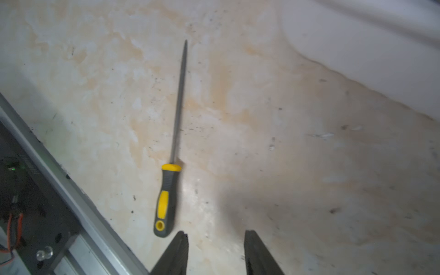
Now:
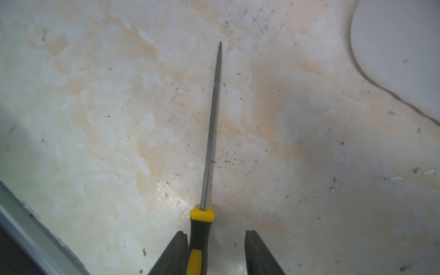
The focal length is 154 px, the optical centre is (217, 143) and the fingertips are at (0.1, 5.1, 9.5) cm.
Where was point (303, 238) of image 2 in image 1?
[249, 186]
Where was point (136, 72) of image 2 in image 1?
[129, 69]
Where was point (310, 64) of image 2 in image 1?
[253, 48]
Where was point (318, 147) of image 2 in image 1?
[260, 114]
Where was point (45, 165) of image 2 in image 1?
[73, 139]
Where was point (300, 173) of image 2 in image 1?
[246, 135]
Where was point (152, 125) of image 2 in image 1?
[139, 106]
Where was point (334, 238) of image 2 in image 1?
[274, 186]
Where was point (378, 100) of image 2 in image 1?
[311, 71]
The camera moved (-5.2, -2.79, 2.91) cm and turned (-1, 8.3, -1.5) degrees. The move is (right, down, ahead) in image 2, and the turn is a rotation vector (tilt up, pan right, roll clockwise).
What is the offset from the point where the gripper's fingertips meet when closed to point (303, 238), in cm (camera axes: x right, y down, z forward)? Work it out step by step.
Match in image 1: (249, 186)
Lens distortion: small
Corrected for the turn = (249, 186) rotated by (1, -8.3, 1.5) degrees = (225, 183)
Parallax in x = 225 − 303 = -78 px
Pixels from centre = 225 − 217 = 8 px
Depth = (focal length × move right − pixels from centre × move ahead) ÷ parallax = (154 × (-5.2) − 8 × 2.91) ÷ (-78) = (-800.8 − 23.28) ÷ (-78) = -824.08 ÷ (-78) = 10.6 cm
Right of the camera ≈ 6.0 cm
Down from the camera ≈ 6.1 cm
Offset = (right, down, depth) − fingertips = (6.0, 6.1, 10.6) − (0.1, 5.1, 9.5) = (5.9, 1.0, 1.1) cm
Is that point where the fingertips would close? no
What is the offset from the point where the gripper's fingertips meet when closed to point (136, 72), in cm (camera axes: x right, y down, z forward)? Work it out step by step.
Match in image 1: (129, 69)
Lens distortion: small
Corrected for the turn = (129, 69) rotated by (1, -8.3, 1.5) degrees = (98, 55)
Parallax in x = 98 − 136 = -38 px
Pixels from centre = 98 − 217 = -119 px
Depth = (focal length × move right − pixels from centre × move ahead) ÷ parallax = (154 × (-5.2) − (-119) × 2.91) ÷ (-38) = (-800.8 − (-346.29)) ÷ (-38) = -454.51 ÷ (-38) = 12.0 cm
Right of the camera ≈ -6.3 cm
Down from the camera ≈ -5.1 cm
Offset = (right, down, depth) − fingertips = (-6.3, -5.1, 12.0) − (0.1, 5.1, 9.5) = (-6.4, -10.2, 2.5) cm
Is that point where the fingertips would close? no
